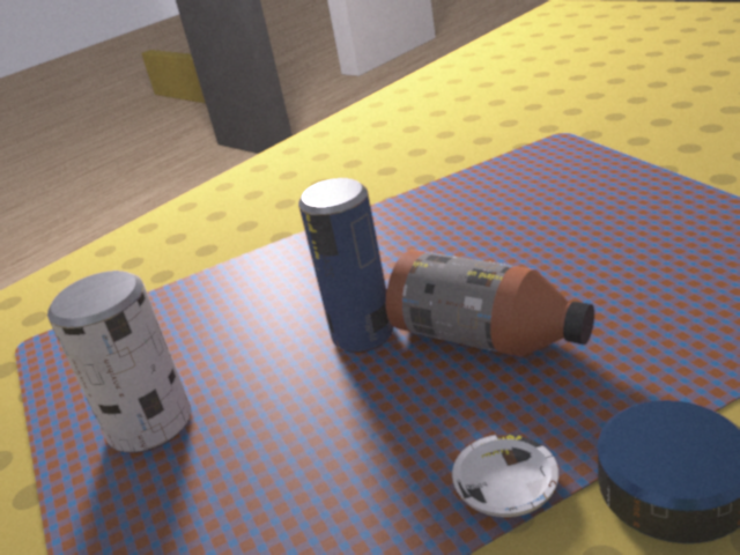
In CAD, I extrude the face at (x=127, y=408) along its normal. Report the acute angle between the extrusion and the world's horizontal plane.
0°.

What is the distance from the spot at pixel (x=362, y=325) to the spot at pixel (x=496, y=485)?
17.6 centimeters.

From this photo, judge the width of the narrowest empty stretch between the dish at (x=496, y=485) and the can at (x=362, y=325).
14.2 centimeters.

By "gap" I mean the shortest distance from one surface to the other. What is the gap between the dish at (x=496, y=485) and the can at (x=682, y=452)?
2.3 centimeters.

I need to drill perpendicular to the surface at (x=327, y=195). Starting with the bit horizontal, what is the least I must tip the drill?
90°.

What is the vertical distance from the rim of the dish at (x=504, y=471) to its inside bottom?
0.9 centimeters.

